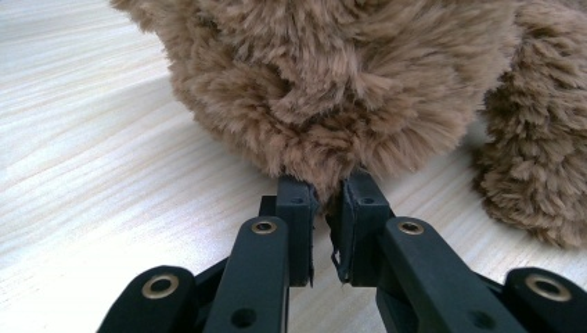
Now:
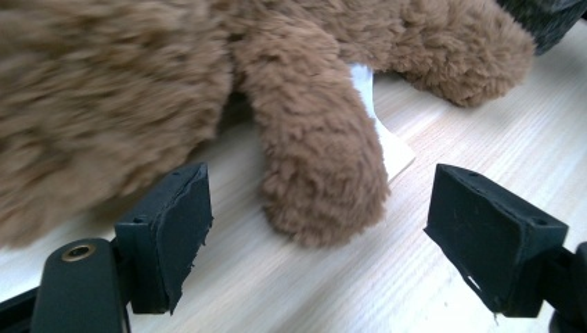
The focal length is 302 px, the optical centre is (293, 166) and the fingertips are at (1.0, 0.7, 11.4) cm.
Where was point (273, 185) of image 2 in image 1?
[527, 171]
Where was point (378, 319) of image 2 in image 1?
out of view
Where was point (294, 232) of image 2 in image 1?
[547, 228]
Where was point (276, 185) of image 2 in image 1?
[532, 170]
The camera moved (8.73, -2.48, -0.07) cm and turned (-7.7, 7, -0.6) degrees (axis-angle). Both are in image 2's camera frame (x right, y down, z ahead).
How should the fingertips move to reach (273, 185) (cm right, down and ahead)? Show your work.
Match in image 1: (527, 171)
Lens distortion: small
With the camera's turn undone = (527, 171) rotated by (7.7, -7, 0.6) degrees = (474, 134)
Disparity in x = 474 − 273 = 201 px
Pixels from centre = 474 − 293 = 181 px
Depth = (focal length × move right − pixels from centre × move ahead) / disparity = (302 × 8.73 − 181 × (-0.07)) / 201 = (2636.46 − (-12.67)) / 201 = 2649.13 / 201 = 13.2 cm
Right of the camera = (x − centre x) × depth / focal length = (273 − 293) × 13.2 / 302 = -0.9 cm
Down from the camera = (y − centre y) × depth / focal length = (185 − 166) × 13.2 / 302 = 0.8 cm
Offset = (right, down, depth) − fingertips = (-0.9, 0.8, 13.2) − (1.0, 0.7, 11.4) = (-1.9, 0.1, 1.8) cm
Between the fingers? no
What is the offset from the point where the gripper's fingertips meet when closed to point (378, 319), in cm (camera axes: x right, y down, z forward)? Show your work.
Match in image 1: out of view, so can't triangulate
Depth ≈ 13.5 cm
Right of the camera = (x − centre x) × depth / focal length = (378 − 293) × 13.5 / 302 = 3.8 cm
Down from the camera = (y − centre y) × depth / focal length = (319 − 166) × 13.5 / 302 = 6.8 cm
Offset = (right, down, depth) − fingertips = (3.8, 6.8, 13.5) − (1.0, 0.7, 11.4) = (2.8, 6.1, 2.1) cm
Between the fingers? no
